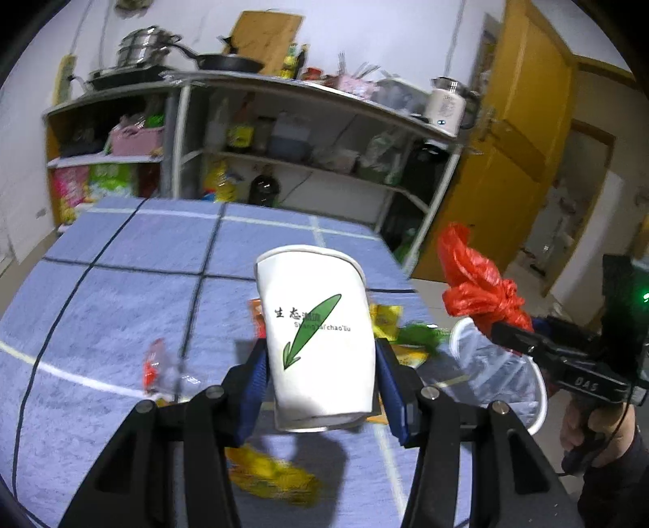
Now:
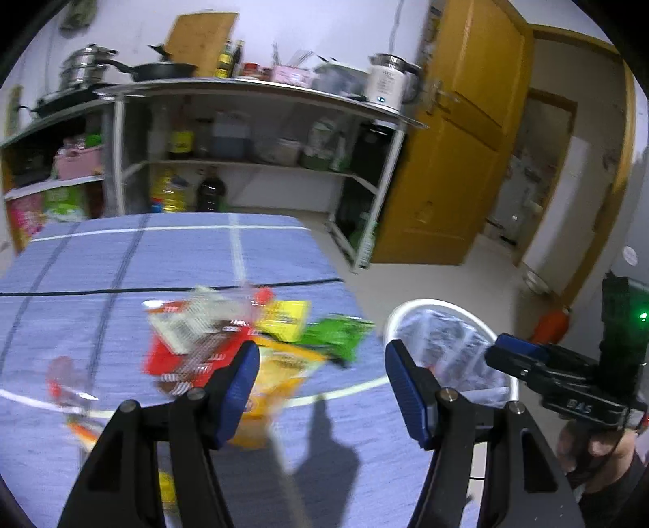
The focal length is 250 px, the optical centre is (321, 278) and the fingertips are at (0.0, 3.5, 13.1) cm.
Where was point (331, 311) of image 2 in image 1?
[413, 318]
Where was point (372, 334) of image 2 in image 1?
[446, 341]
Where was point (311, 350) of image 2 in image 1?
[410, 349]
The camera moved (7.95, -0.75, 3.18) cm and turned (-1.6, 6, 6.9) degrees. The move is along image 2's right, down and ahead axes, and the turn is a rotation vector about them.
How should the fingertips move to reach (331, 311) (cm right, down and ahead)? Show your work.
In image 1: (413, 318)
Lens distortion: too large to triangulate
Estimated depth ≈ 29.0 cm
Right of the camera = (x - centre x) × depth / focal length = (331 - 321) × 29.0 / 250 = 1.2 cm
Down from the camera = (y - centre y) × depth / focal length = (311 - 278) × 29.0 / 250 = 3.8 cm
Offset = (right, down, depth) - fingertips = (1.2, 3.8, 29.0) - (0.0, 3.5, 13.1) = (1.2, 0.3, 15.9) cm
Between the fingers? no
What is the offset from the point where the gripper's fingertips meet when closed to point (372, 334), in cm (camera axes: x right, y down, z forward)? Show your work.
In image 1: (446, 341)
Lens distortion: too large to triangulate
Estimated depth ≈ 27.3 cm
Right of the camera ≈ 5.9 cm
Down from the camera ≈ 6.4 cm
Offset = (right, down, depth) - fingertips = (5.9, 6.4, 27.3) - (0.0, 3.5, 13.1) = (5.9, 2.9, 14.2) cm
Between the fingers? no
